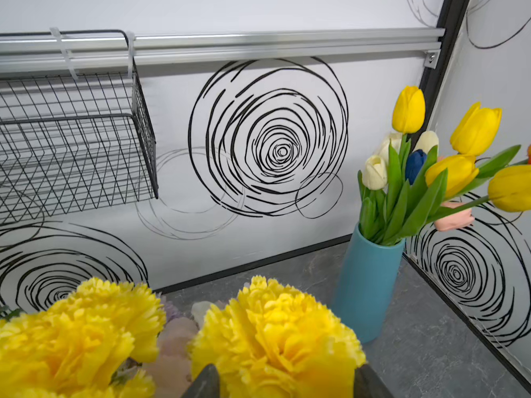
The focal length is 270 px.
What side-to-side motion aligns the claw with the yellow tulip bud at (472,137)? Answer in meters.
Just about 0.174 meters to the right.
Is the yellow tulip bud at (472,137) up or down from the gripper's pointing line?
Shift up.
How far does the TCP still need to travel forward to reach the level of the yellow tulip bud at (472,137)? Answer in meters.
0.196 meters forward.
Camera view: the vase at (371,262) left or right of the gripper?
Right, I think.
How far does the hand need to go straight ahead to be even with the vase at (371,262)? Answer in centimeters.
25.2 centimeters from the fingertips.
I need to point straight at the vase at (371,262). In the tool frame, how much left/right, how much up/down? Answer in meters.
Shift 0.119 meters to the right and 0.132 meters down.
